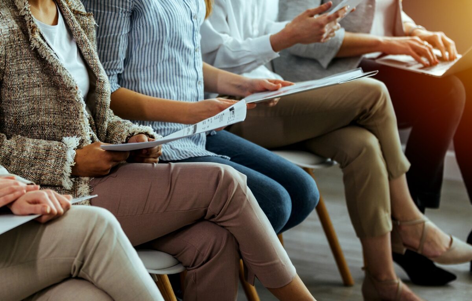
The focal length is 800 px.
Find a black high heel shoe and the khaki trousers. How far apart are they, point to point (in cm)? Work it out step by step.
Black high heel shoe: pixel (423, 269), depth ≈ 229.8 cm
Khaki trousers: pixel (340, 141), depth ≈ 211.8 cm
Gap in the image plane ≈ 45.2 cm
Depth gap = 229.8 - 211.8 = 18.0 cm
Distance = sqrt(gap in the image plane^2 + depth gap^2) = sqrt(45.2^2 + 18.0^2) = 48.7 cm
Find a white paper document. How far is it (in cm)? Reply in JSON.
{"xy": [191, 130], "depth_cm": 155.6}
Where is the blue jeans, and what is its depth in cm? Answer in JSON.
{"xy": [266, 178], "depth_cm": 184.7}
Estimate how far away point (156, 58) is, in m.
1.869
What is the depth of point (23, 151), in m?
1.583
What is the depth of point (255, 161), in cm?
196.4
